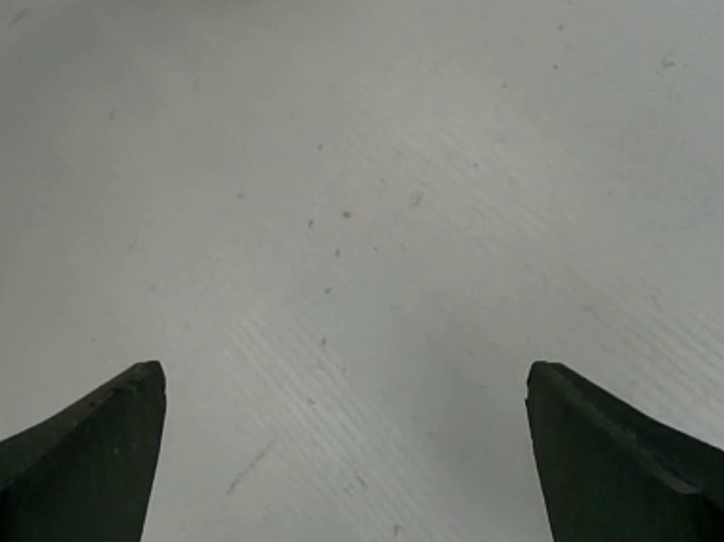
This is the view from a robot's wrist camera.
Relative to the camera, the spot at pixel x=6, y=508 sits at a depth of 8.1 centimetres.
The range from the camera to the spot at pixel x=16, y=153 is 37.1 centimetres.
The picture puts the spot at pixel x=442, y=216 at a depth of 29.2 centimetres.
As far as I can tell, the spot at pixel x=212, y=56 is 34.6 centimetres from the camera.
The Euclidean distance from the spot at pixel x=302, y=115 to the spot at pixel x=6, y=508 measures 25.9 centimetres.
